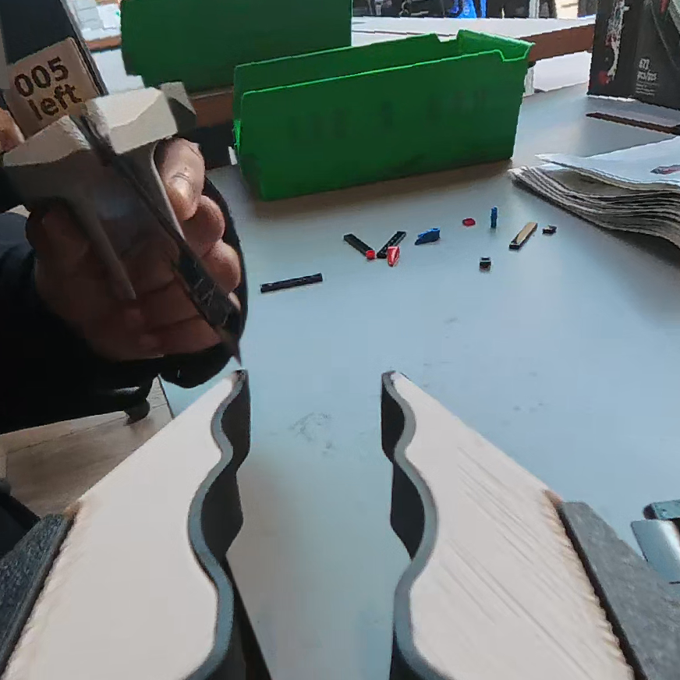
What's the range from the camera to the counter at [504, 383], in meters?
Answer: approximately 0.344 meters
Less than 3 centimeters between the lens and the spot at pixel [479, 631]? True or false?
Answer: false
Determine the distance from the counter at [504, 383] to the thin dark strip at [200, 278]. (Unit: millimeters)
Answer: approximately 190 millimeters
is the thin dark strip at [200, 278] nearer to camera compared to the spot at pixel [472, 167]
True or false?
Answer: true
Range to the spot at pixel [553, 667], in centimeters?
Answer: approximately 6.6 centimeters
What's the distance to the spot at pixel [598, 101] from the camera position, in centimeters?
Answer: approximately 87.5 centimeters
